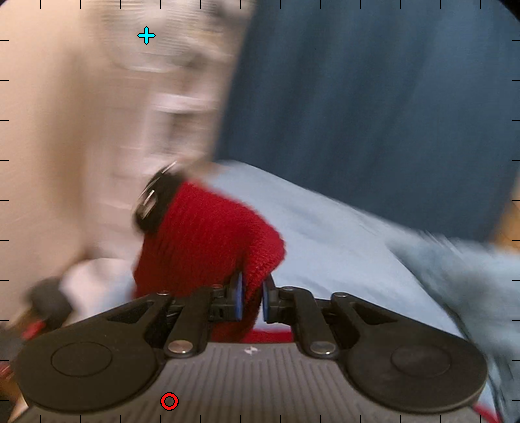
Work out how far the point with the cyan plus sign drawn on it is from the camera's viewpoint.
It's roughly 0.336 meters from the lens.
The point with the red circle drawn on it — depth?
0.039 meters from the camera.
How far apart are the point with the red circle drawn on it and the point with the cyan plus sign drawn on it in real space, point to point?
approx 0.527 meters
